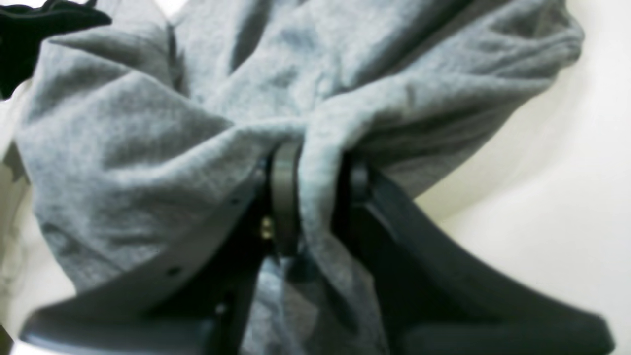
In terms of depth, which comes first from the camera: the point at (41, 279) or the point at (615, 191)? The point at (615, 191)
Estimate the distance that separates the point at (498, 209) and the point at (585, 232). Approx. 4 cm
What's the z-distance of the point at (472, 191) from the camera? Approx. 13 cm
